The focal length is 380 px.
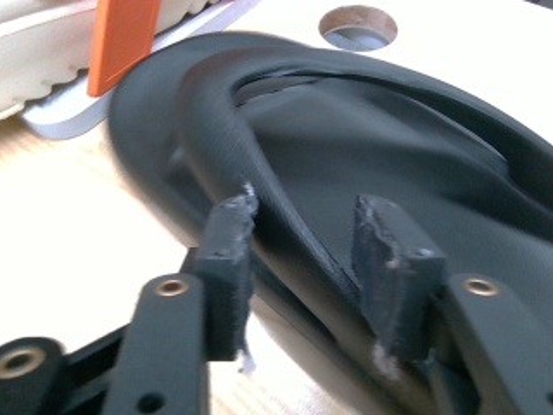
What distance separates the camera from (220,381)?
13.3 centimetres

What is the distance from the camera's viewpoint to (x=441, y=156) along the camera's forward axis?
179 mm

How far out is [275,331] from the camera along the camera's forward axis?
141mm

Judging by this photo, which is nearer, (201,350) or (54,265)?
(201,350)

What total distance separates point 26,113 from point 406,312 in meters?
0.21

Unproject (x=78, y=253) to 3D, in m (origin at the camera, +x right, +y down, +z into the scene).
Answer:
(-0.086, 0.020, 0.162)

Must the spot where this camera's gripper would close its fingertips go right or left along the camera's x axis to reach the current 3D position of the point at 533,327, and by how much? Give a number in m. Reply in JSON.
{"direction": "right", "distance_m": 0.032}

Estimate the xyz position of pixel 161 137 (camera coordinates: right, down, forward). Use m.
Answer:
(-0.053, -0.032, 0.172)

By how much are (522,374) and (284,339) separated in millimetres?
99

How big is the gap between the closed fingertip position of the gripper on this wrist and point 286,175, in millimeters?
64

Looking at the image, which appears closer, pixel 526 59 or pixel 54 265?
pixel 54 265

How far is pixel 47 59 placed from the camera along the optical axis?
0.594 feet

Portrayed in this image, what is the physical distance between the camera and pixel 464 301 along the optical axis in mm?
64

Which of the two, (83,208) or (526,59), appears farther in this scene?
(526,59)

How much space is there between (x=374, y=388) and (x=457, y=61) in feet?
0.62

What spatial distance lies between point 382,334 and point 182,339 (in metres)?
0.05

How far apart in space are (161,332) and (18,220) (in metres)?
0.16

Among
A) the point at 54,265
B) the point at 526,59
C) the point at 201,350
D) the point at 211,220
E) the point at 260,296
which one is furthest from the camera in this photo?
the point at 526,59

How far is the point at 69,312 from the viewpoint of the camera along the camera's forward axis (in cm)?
14.8

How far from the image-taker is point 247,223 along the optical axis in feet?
0.29

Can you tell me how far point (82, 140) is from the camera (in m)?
0.20

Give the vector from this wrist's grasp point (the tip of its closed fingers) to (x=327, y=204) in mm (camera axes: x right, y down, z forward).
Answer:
(15, -8, 56)

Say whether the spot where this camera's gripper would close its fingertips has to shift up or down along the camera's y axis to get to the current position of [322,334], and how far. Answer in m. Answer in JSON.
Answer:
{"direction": "down", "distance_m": 0.033}

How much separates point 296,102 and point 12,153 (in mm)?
150

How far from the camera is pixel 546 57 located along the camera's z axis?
0.700 ft

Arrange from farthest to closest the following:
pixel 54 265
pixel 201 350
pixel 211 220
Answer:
pixel 54 265 > pixel 211 220 > pixel 201 350

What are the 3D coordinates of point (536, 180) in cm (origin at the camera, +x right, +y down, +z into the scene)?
(12.0, -1.2, 17.3)
